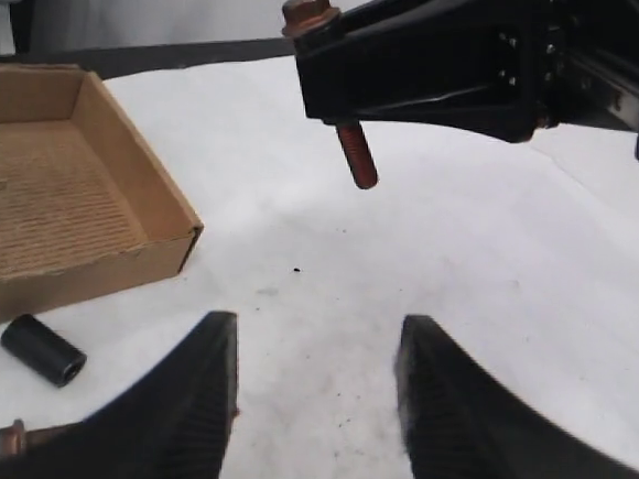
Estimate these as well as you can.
### For this image, determine the depth of the held bolt at [358, 156]. A rough figure will do.
0.20 m

### Looking at this photo, is the spot at [106, 14] or the spot at [114, 435] farther from where the picture was taken?
the spot at [106, 14]

### in the picture how much farther away the spot at [240, 378] is than the spot at [470, 88]
A rough figure will do.
0.12 m

### What's the distance to the spot at [626, 208] from the camera position? A rough figure will do.
0.67 m

### How far is the spot at [498, 159] from where the picture was taken? A rough figure will do.
0.65 m

### Depth reading at the spot at [271, 427]? A rough figure will do.
0.28 m

